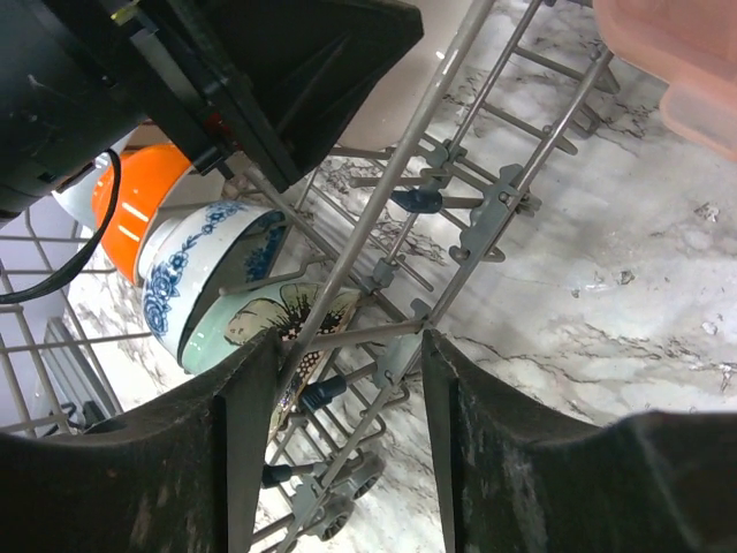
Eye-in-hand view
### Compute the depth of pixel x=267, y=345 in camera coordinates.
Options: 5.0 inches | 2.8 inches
5.0 inches

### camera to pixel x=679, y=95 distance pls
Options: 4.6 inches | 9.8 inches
4.6 inches

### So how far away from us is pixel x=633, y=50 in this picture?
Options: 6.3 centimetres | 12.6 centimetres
12.6 centimetres

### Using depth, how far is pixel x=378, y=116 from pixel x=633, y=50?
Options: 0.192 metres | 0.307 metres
0.192 metres

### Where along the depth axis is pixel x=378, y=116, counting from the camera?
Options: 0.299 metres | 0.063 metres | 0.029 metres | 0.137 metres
0.299 metres

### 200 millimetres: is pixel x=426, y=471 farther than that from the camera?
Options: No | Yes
Yes

